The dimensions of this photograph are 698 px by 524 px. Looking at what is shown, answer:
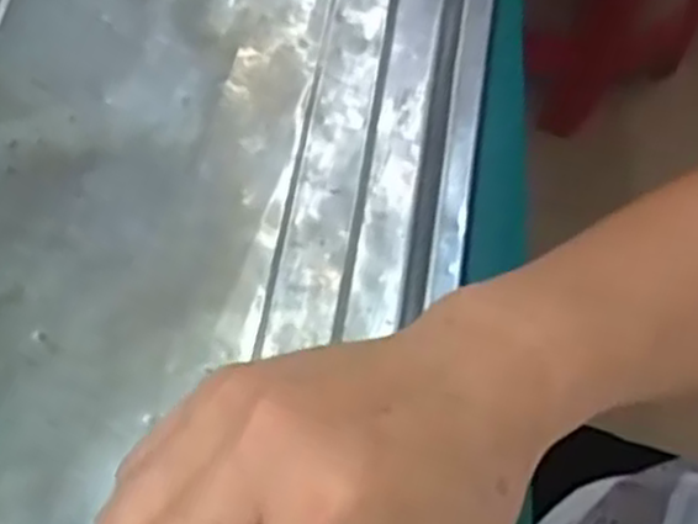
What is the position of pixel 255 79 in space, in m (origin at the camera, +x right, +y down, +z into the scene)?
(-0.042, -0.081, 0.419)

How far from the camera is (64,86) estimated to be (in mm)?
413

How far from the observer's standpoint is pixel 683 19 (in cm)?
149.3

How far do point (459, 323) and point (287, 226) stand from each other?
12.6 centimetres

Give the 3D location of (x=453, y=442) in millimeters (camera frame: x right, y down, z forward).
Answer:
(24, 42, 228)

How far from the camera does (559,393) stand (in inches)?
10.05

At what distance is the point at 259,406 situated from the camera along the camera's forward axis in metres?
0.22

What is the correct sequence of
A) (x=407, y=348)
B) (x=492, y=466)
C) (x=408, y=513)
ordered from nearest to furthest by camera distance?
(x=408, y=513)
(x=492, y=466)
(x=407, y=348)

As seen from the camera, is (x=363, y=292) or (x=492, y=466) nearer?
(x=492, y=466)

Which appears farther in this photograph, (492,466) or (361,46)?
(361,46)

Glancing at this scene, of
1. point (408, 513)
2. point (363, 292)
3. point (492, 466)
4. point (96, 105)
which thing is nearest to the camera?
point (408, 513)

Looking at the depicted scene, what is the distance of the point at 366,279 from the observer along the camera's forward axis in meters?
0.37

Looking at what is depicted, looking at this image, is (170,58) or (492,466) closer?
(492,466)

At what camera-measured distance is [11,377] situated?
0.34 meters

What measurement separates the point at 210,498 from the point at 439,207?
0.18m

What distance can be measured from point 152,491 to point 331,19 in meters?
0.27

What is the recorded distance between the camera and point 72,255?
0.37 metres

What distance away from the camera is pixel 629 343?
286 mm

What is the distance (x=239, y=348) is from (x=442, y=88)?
5.59 inches

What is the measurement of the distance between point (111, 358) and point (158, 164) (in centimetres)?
8.9

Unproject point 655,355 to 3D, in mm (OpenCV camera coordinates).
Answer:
(86, 27, 288)

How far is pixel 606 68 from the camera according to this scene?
1493 millimetres

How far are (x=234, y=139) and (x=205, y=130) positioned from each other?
0.01 meters
